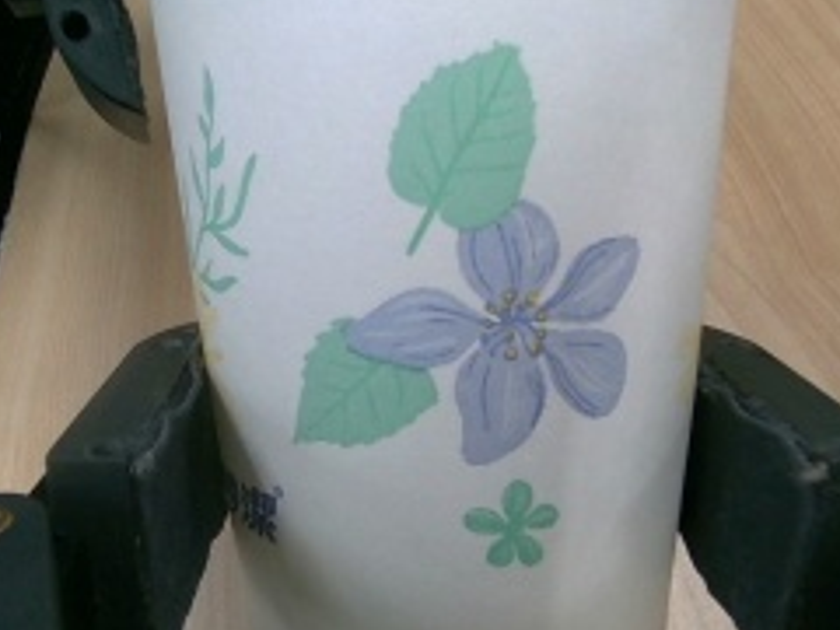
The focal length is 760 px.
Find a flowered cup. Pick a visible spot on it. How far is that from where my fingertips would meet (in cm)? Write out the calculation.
Where the fingertips would meet: at (435, 393), depth ≈ 11.2 cm
Flowered cup: at (446, 75), depth ≈ 6.1 cm
Forward = object depth - fingertip depth = 6.1 - 11.2 = -5.1 cm
Right of the fingertips ≈ -0.3 cm
Down from the fingertips ≈ -2.9 cm
Total distance = √(forward² + right² + down²) = √((-5.1)² + (-0.3)² + (-2.9)²) = 5.9 cm
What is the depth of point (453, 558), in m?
0.076
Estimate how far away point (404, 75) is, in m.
0.062
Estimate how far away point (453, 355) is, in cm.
6.9
